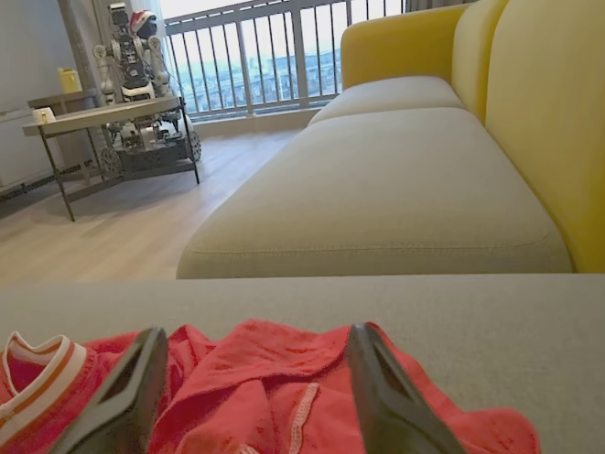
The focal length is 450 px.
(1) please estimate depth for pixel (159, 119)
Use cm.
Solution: 266.1 cm from the camera.
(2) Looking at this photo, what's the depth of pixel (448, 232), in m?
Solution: Roughly 0.592 m.
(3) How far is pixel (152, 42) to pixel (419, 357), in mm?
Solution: They're about 2554 mm apart.
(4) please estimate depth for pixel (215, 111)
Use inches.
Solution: That's 132.3 in.
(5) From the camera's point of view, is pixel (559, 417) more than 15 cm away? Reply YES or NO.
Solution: YES.
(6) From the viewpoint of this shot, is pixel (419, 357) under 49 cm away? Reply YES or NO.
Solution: YES.
